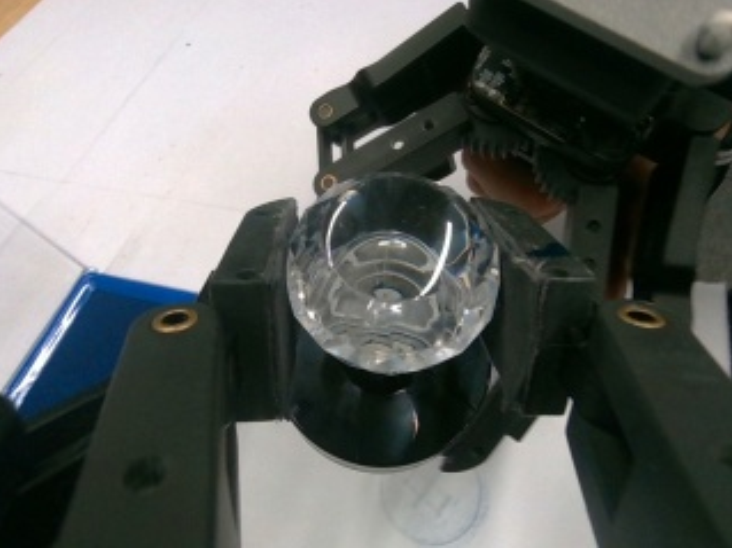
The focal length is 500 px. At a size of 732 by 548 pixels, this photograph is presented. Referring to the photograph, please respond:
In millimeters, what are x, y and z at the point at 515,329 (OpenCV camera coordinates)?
(25, 9, 85)

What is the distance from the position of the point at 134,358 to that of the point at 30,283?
242 millimetres

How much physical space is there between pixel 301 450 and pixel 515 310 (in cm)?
14.8

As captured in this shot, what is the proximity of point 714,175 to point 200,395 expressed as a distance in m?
0.132

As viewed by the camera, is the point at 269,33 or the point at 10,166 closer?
the point at 10,166

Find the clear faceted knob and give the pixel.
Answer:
(393, 271)

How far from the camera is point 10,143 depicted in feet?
1.070

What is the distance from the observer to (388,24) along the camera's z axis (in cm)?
38.4

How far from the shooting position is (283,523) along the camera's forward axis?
191mm

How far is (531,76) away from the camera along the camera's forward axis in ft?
0.426

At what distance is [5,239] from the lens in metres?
0.278

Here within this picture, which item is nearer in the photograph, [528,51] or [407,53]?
[528,51]

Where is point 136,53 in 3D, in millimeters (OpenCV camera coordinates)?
(-177, -170, 378)

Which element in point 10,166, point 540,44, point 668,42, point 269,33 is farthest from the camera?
point 269,33

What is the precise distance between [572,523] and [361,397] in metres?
0.134

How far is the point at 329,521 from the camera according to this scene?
19.1 centimetres

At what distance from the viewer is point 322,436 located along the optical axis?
102 millimetres

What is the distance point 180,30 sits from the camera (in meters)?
0.393
